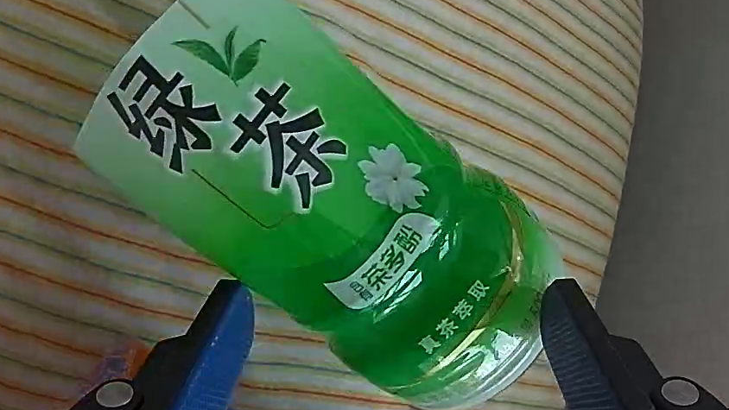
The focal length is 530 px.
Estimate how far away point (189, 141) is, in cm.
9.7
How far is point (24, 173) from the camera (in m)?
0.12
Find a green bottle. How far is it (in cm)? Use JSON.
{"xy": [232, 123], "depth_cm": 9.9}
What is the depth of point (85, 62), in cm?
12.8
